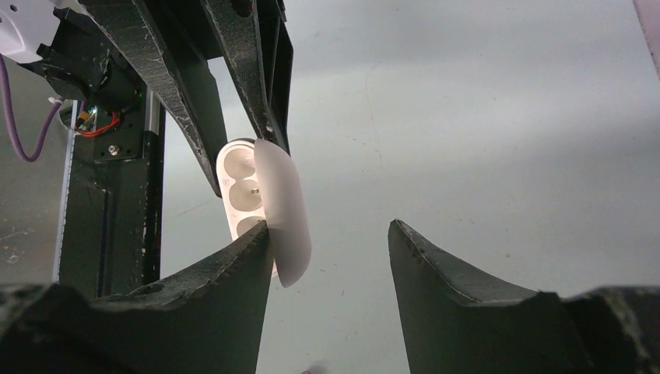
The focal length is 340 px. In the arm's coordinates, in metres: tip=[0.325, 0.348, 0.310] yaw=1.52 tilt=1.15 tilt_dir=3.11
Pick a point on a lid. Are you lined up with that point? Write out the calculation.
Lid: pixel (284, 210)
Where the gripper would land if lowered vertically: (341, 260)
Gap right in the picture ≈ -0.018 m
Gap up in the picture ≈ 0.004 m
Picture right, in the arm's axes = (cos(yaw), sin(yaw)) = (cos(1.52), sin(1.52)) = (0.051, 0.999)
Picture up, in the arm's axes = (-sin(yaw), cos(yaw)) = (-0.999, 0.051)
Move = gap right × picture right + gap up × picture up = -0.018 × (0.051, 0.999) + 0.004 × (-0.999, 0.051) = (-0.005, -0.018) m
Goal = tip + move = (0.325, 0.348) + (-0.005, -0.018) = (0.320, 0.330) m
Length of the move = √((-0.005)² + (-0.018)²) = 0.019 m
Lined up (within 0.02 m)? 0.019 < 0.02, so yes
